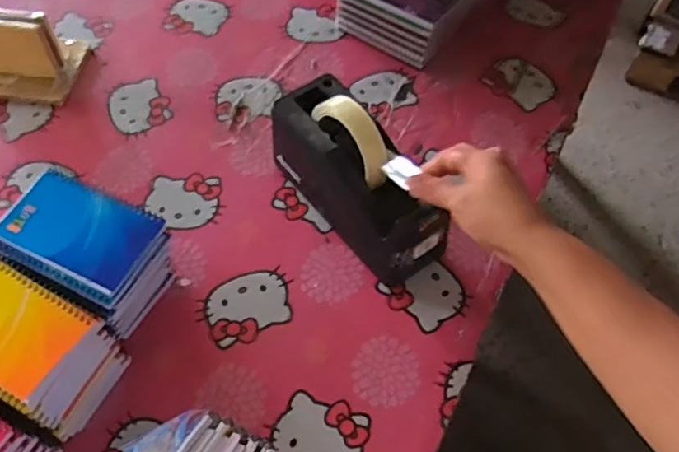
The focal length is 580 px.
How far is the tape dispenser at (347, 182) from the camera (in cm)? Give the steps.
Edges: (284, 95), (433, 261)
True size ≈ 21.7 cm
Size in pixels = sqrt((433 - 284)^2 + (261 - 95)^2) = 223 px
Depth = focal length * true size / size in pixels = 580 * 21.7 / 223 = 56.4 cm
